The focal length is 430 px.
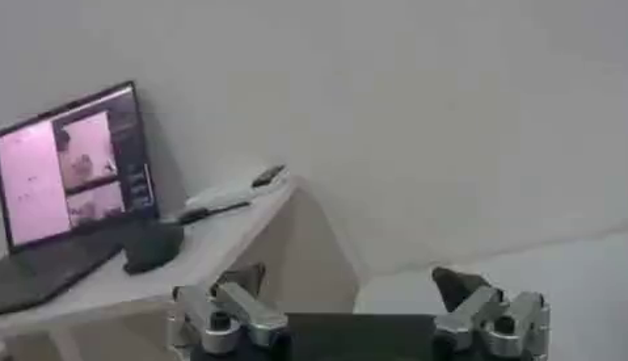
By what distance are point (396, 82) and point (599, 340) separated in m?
0.425

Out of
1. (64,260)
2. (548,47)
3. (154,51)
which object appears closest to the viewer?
(548,47)

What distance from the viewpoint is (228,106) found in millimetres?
761

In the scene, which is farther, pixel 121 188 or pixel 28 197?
pixel 28 197

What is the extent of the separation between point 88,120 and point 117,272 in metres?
0.392

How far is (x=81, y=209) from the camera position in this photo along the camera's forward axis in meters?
0.824

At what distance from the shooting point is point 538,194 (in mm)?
647

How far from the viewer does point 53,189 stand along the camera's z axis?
2.790 feet

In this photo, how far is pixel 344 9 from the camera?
25.93 inches

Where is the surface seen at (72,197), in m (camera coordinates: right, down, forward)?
(-0.456, 0.032, 0.833)

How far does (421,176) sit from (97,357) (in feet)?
2.866

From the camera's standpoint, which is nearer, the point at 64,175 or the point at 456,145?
the point at 456,145

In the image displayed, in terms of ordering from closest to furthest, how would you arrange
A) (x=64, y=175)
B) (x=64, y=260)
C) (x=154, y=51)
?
(x=64, y=260) → (x=154, y=51) → (x=64, y=175)

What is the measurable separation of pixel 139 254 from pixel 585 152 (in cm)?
62.3

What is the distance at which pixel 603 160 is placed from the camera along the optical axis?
0.608 metres

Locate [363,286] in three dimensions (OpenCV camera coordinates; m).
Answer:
(0.086, 0.182, 0.746)

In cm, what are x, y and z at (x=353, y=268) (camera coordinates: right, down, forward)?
(7.1, 15.5, 77.2)

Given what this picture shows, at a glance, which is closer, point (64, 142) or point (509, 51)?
point (509, 51)

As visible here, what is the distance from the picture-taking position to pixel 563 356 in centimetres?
45.4

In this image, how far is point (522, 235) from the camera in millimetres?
669

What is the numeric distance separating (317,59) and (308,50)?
2.1 centimetres

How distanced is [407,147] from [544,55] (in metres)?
0.236

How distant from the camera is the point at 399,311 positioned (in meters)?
0.638
